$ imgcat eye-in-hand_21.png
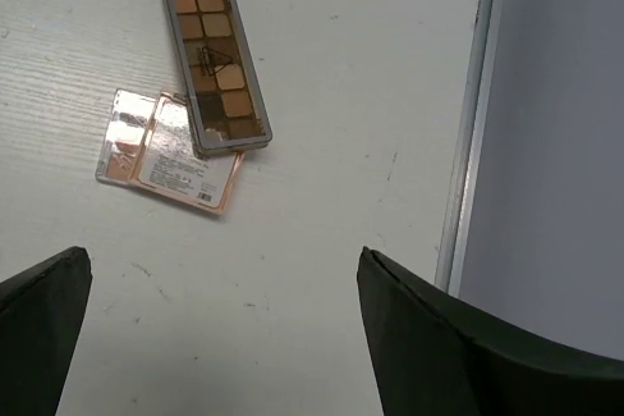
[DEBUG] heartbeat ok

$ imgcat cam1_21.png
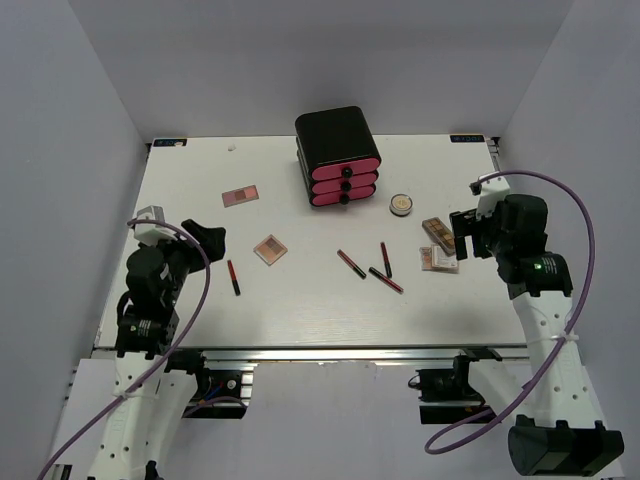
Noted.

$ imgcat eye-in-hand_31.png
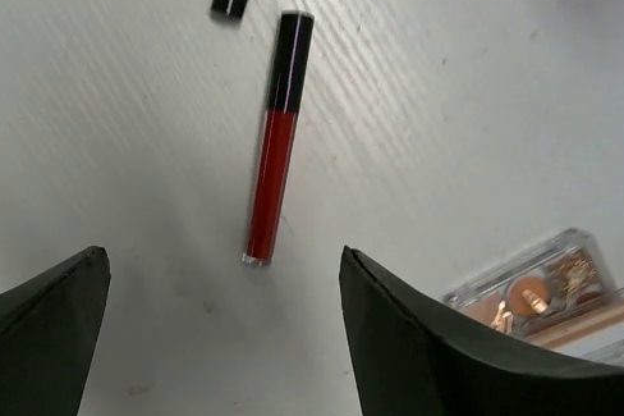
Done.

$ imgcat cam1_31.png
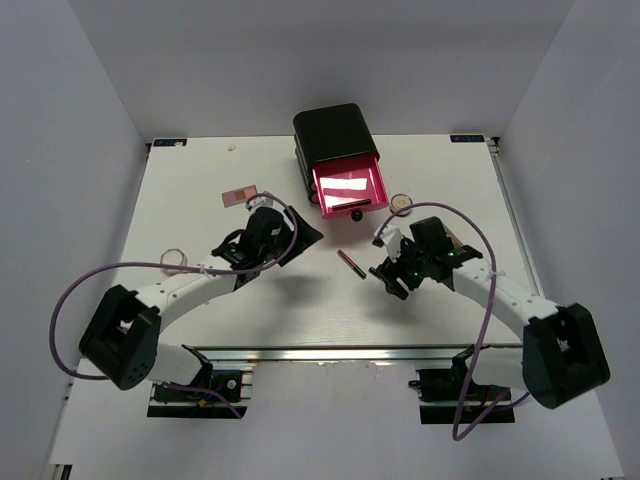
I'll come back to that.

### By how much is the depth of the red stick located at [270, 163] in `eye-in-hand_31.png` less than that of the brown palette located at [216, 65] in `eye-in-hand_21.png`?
14.5 centimetres

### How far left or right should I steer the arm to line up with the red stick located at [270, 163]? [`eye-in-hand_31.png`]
right 1.6 centimetres

